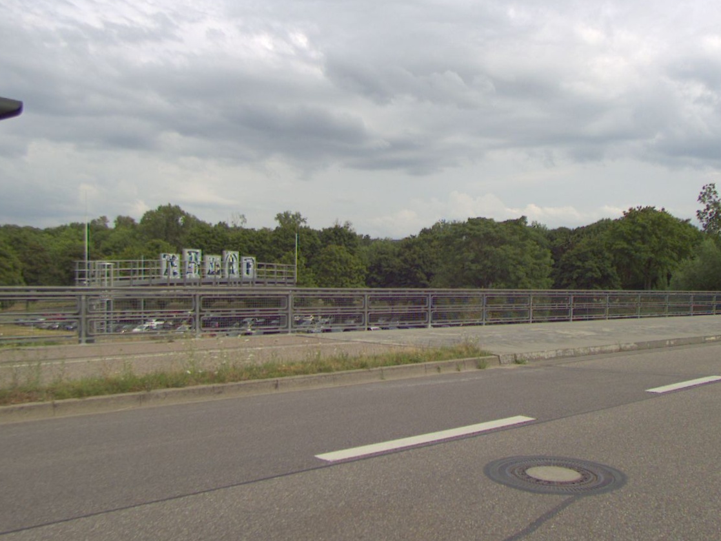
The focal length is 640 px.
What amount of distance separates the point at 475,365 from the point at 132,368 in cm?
606

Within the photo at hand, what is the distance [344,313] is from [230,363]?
6.54 m

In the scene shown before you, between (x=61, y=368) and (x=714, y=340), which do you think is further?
(x=714, y=340)

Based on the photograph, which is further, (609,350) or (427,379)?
(609,350)

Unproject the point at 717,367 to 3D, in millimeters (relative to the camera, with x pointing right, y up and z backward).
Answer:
(6671, -1743, -11800)

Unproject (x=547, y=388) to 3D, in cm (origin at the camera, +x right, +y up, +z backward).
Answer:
(278, -169, -946)

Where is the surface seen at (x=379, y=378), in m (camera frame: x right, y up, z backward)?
(0.32, -1.70, -10.40)

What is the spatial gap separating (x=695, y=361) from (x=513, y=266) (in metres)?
67.6

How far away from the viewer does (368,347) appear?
496 inches

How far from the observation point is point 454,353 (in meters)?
11.9

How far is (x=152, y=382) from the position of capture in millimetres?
8457

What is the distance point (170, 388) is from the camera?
8.40 metres

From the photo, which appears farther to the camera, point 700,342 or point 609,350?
point 700,342

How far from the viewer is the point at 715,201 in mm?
72010

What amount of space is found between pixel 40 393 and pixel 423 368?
6.00 meters

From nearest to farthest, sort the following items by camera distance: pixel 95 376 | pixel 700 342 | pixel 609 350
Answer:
pixel 95 376 < pixel 609 350 < pixel 700 342

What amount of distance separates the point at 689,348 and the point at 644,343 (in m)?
1.02

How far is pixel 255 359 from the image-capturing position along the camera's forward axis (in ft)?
31.9

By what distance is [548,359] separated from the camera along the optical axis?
42.4 ft

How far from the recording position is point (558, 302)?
2104 cm

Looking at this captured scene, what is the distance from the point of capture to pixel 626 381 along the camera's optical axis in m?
10.1

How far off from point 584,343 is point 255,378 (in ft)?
27.3

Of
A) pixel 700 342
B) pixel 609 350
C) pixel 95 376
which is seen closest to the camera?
pixel 95 376
